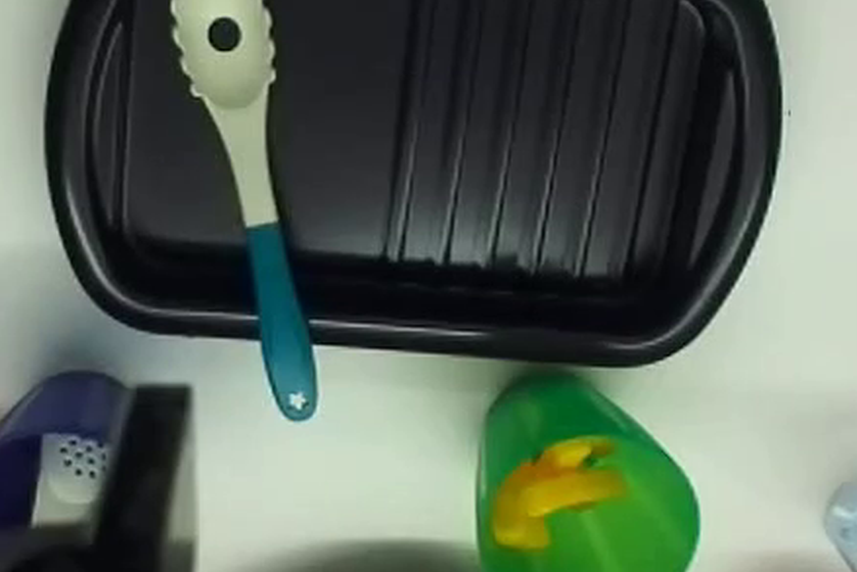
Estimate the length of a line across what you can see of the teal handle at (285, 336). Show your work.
True span ≈ 7.2 cm
Opposite edges: (269, 223), (297, 419)
Apparent span = √((297 − 269)² + (419 − 223)²) = 198 px
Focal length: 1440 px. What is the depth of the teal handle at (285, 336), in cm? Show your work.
Distance = focal length × true span ÷ apparent span = 1440 × 7.2 ÷ 198 = 52.4 cm
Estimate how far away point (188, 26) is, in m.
0.51
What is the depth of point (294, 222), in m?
0.54
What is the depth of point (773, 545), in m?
0.59
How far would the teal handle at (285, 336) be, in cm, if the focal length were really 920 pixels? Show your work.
Distance = focal length × true span ÷ apparent span = 920 × 7.2 ÷ 198 = 33.5 cm
